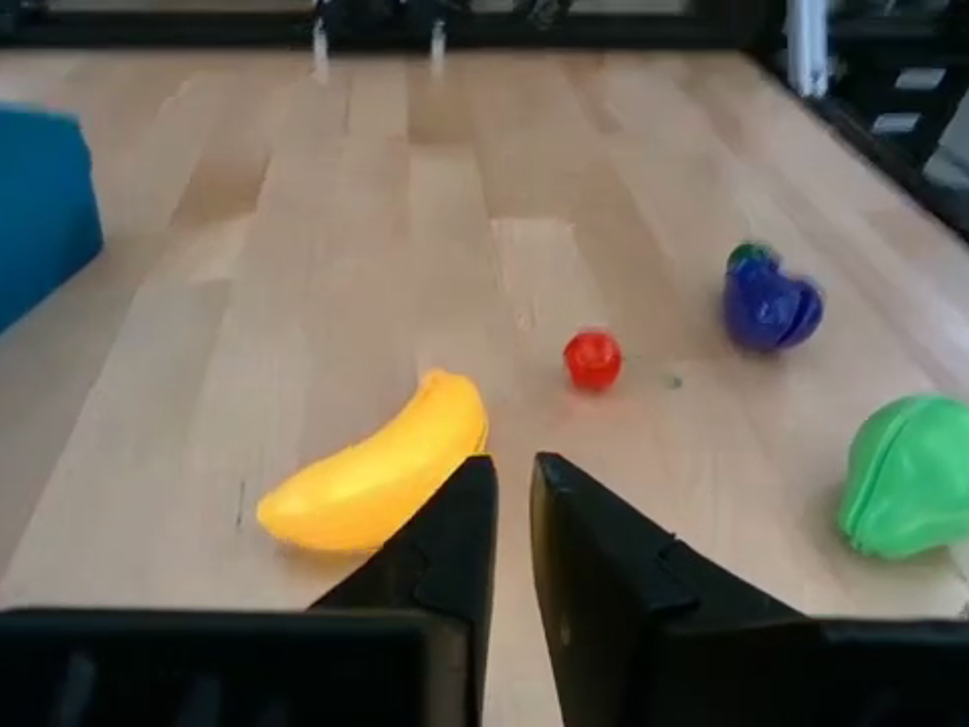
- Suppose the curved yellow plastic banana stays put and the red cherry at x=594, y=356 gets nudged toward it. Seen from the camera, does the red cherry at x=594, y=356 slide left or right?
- Left.
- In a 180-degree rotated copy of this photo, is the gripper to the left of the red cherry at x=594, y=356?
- No.
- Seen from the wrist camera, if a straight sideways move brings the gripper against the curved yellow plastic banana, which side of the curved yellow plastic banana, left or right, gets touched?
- Right.
